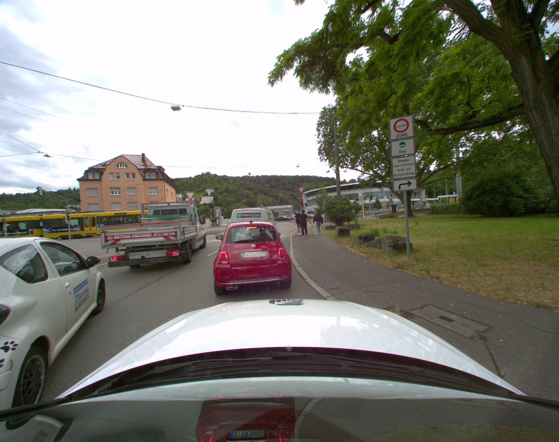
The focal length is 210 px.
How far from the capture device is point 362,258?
267 inches

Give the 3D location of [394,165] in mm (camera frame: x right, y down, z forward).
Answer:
(3144, -1519, 5920)

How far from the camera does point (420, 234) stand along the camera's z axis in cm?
1024

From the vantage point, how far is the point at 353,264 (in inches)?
230

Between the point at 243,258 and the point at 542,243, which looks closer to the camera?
the point at 243,258

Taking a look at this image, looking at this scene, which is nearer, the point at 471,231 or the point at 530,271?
the point at 530,271

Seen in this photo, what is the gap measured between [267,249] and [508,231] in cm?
1045

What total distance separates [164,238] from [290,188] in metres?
35.7

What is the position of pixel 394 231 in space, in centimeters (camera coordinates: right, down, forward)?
(587, 58, 1102)

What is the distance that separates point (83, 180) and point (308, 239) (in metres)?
53.2

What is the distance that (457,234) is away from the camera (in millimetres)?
8933

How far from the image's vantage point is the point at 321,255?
7.56 m

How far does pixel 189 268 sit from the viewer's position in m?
6.66

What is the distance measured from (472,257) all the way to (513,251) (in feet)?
4.73

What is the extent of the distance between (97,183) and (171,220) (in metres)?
49.9

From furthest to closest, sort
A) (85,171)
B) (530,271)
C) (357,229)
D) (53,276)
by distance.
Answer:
(85,171) → (357,229) → (530,271) → (53,276)

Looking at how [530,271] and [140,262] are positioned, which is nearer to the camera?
[530,271]

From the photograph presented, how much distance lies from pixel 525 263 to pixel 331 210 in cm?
1397

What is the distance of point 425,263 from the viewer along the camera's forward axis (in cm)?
536

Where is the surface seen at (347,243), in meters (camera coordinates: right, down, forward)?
(2.85, 1.05, 9.33)

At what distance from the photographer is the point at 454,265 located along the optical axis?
489cm

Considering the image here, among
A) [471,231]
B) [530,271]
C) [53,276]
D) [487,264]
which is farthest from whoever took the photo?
[471,231]

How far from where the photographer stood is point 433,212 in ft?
102
